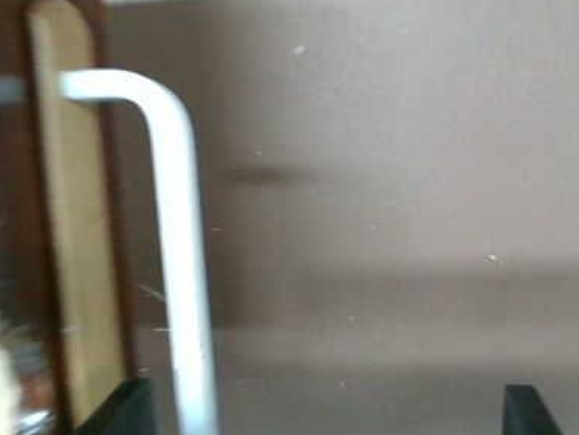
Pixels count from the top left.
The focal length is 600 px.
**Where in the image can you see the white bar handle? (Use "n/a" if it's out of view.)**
(183, 288)

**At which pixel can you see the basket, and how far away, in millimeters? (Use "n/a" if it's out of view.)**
n/a

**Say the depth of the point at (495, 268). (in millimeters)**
Roughly 295 mm.

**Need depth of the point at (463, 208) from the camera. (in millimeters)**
Roughly 294 mm.

